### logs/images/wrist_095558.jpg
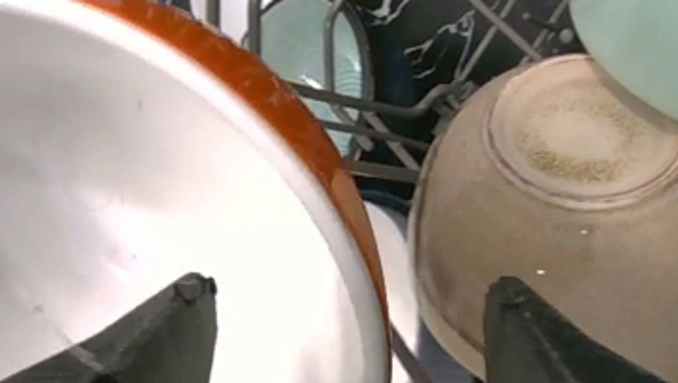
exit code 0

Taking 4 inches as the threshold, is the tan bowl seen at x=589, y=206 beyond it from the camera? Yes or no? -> Yes.
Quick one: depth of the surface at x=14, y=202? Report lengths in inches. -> Depth: 6.9 inches.
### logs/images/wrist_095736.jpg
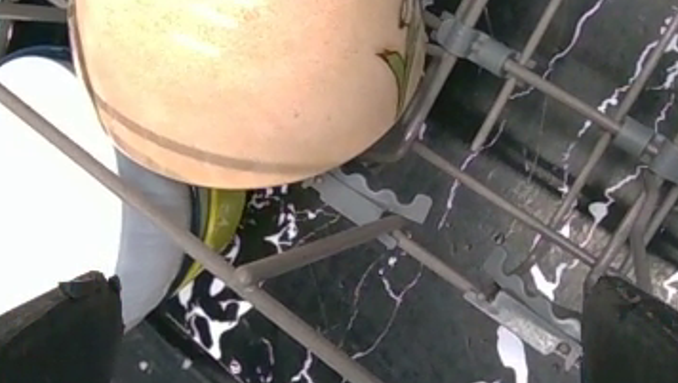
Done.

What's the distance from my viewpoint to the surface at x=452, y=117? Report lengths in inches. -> It's 13.5 inches away.
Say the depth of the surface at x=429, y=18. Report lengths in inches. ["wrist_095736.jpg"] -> The camera is 12.0 inches from the surface at x=429, y=18.
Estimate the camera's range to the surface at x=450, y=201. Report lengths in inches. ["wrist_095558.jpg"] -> Estimated at 9.5 inches.
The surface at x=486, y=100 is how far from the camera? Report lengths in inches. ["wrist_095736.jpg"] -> It's about 13.2 inches away.
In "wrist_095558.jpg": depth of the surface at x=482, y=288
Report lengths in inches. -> Its depth is about 9.2 inches.
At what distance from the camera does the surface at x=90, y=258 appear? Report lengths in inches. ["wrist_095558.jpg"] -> Roughly 7.2 inches from the viewpoint.
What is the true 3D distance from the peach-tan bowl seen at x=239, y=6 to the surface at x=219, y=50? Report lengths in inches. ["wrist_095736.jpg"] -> Roughly 0.5 inches.
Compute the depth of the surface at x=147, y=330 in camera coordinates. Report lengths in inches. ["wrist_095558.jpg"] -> It's about 4.4 inches away.
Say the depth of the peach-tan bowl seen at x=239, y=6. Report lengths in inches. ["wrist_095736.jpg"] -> About 8.6 inches.
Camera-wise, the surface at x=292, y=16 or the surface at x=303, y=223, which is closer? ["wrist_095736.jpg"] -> Should be the surface at x=292, y=16.
